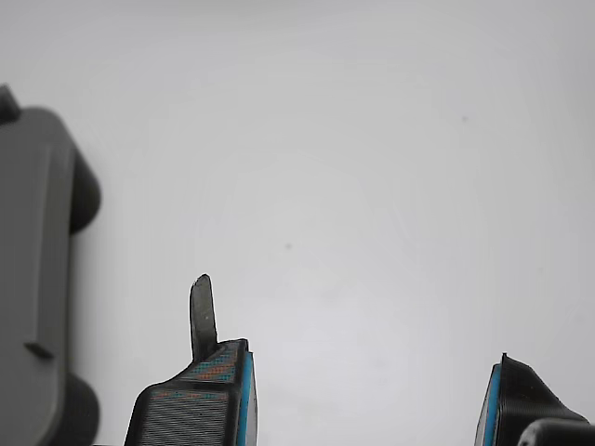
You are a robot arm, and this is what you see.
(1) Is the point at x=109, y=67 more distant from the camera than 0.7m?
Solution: No.
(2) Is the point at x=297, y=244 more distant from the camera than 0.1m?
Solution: Yes.
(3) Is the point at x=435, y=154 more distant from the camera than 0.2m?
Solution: Yes.
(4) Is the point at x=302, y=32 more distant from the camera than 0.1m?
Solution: Yes.
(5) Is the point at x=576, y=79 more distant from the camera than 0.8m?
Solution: No.
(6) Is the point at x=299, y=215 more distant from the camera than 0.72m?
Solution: No.
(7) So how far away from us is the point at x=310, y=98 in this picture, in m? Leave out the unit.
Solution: 0.337
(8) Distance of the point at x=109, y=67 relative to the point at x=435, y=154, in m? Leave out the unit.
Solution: 0.196
